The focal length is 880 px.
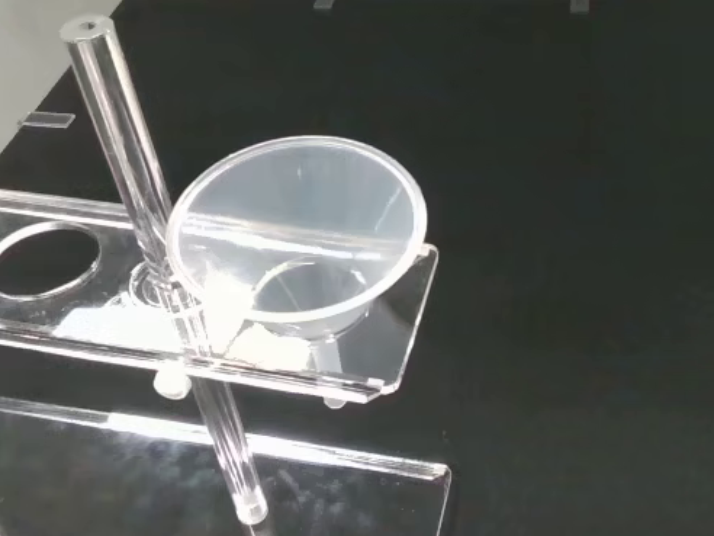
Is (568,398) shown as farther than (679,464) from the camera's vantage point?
Yes

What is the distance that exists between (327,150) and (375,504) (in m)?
0.22

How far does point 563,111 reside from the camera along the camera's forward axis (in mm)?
718

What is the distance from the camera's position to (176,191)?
0.69m

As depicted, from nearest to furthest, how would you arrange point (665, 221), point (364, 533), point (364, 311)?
point (364, 311), point (364, 533), point (665, 221)

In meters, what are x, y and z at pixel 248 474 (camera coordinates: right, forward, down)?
(-0.053, 0.439, 0.102)

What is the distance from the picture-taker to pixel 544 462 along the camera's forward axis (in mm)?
478

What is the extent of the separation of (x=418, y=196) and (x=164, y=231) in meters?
0.10

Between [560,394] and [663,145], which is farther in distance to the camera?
[663,145]

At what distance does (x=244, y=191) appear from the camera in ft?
1.10

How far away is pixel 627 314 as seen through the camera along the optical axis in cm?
55.1

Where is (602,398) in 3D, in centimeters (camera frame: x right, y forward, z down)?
(14.2, 50.5, 7.6)

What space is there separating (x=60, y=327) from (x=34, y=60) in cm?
66.2

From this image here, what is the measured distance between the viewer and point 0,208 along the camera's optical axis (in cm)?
39.2

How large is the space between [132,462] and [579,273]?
0.30 m

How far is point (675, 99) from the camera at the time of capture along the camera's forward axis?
0.72 m

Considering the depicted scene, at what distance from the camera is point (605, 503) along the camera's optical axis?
1.495 feet

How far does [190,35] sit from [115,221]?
531mm

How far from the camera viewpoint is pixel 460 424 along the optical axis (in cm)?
50.1

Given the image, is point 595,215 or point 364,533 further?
point 595,215

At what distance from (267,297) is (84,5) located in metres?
0.72

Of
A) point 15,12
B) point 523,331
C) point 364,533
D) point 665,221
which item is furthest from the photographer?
point 15,12

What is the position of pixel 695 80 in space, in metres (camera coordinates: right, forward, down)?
(0.280, 0.732, -0.155)
